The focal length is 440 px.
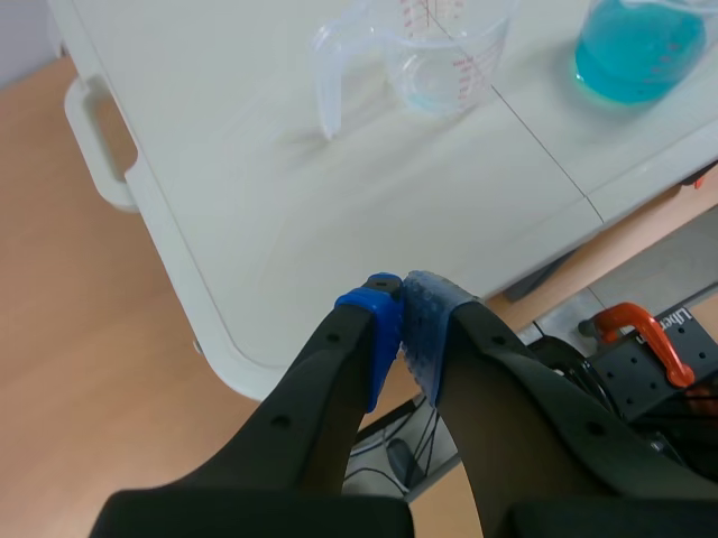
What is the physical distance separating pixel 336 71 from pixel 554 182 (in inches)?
6.34

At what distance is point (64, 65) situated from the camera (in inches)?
26.62

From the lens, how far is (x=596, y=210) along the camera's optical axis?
290 mm

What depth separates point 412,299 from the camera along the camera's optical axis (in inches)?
4.86

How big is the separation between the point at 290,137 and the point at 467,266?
0.161 meters

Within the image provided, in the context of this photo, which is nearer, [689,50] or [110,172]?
[689,50]

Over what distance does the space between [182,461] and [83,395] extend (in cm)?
15.0

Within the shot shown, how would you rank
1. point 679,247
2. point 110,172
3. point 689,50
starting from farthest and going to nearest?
point 679,247
point 110,172
point 689,50

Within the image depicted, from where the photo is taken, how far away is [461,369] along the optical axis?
99 millimetres

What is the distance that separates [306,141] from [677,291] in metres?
1.231

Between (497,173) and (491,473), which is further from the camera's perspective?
(497,173)

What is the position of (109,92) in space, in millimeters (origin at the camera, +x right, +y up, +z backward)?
(-207, 152, -357)

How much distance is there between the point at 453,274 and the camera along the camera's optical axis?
0.940 feet

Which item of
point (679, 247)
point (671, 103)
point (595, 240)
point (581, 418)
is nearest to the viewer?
point (581, 418)

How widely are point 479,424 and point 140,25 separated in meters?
0.432

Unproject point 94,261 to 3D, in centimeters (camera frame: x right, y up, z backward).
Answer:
(-35.0, 2.2, -57.1)

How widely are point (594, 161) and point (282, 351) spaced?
24.4 cm

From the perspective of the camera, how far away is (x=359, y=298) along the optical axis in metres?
0.111

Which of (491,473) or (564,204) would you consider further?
(564,204)

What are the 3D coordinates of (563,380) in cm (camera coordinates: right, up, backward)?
(3.5, -1.8, -7.7)

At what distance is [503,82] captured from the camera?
322 mm

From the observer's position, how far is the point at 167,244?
1.008 feet

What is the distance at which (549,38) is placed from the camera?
328 mm
